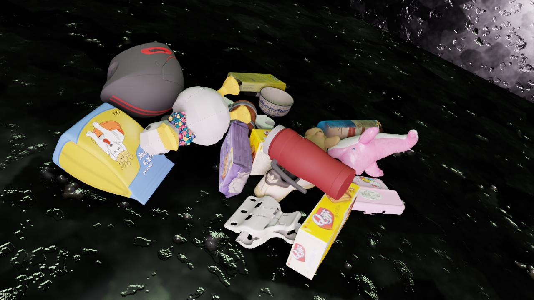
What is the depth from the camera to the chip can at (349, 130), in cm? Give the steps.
Opposite edges: (316, 127), (381, 125)
Actual size parallel to the image plane ≈ 21.2 cm
Size in pixels = √((381 − 316)² + (127 − 125)²) = 65 px
Focal length ≈ 380 px
Distance = focal length × actual size / size in pixels = 380 × 21.2 / 65 = 123.9 cm
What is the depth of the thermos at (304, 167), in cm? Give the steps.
Opposite edges: (265, 140), (346, 191)
Actual size parallel to the image plane ≈ 21.0 cm
Size in pixels = √((346 − 265)² + (191 − 140)²) = 96 px
Distance = focal length × actual size / size in pixels = 380 × 21.0 / 96 = 83.1 cm
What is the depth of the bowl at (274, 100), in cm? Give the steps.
Opposite edges: (258, 102), (293, 102)
Actual size parallel to the image plane ≈ 11.5 cm
Size in pixels = 293 − 258 = 35 px
Distance = focal length × actual size / size in pixels = 380 × 11.5 / 35 = 124.9 cm
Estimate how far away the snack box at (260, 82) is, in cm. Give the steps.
Opposite edges: (227, 74), (285, 89)
Actual size parallel to the image plane ≈ 20.8 cm
Size in pixels = √((285 − 227)² + (89 − 74)²) = 60 px
Distance = focal length × actual size / size in pixels = 380 × 20.8 / 60 = 131.7 cm
